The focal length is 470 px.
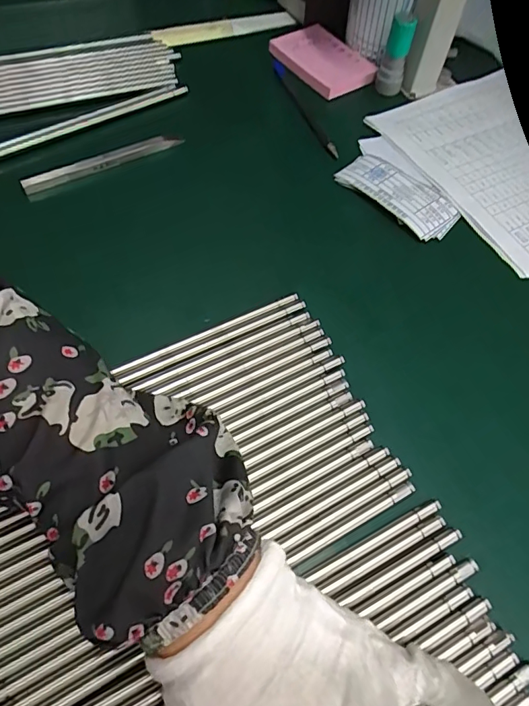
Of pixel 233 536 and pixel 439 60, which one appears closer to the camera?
pixel 233 536

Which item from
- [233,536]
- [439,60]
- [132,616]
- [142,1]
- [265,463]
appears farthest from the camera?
[142,1]

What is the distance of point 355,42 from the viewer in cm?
47.9

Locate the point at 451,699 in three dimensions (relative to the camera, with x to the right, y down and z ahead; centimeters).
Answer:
(8.3, 15.3, 21.0)

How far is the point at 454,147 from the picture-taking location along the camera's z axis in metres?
0.428

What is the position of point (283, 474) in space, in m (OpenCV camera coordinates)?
(0.011, 0.069, 0.270)

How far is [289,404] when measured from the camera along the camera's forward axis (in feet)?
0.957

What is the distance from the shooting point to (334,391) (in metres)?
0.299

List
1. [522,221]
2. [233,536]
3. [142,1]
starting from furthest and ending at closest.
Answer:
1. [142,1]
2. [522,221]
3. [233,536]

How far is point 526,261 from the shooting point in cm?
36.7

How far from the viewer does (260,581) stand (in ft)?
0.626

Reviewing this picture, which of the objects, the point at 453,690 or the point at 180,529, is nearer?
the point at 180,529

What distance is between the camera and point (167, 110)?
0.444 meters

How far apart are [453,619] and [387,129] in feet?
1.295

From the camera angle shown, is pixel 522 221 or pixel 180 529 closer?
pixel 180 529

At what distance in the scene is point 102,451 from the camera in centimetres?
18.9

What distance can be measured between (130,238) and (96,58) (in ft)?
0.623

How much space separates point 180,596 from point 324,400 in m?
0.150

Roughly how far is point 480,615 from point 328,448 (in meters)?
0.113

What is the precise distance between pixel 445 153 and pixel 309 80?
0.153m

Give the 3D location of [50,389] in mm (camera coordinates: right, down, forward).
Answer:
(-86, 14, 191)

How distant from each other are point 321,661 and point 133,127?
43.1 cm

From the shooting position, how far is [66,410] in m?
0.191
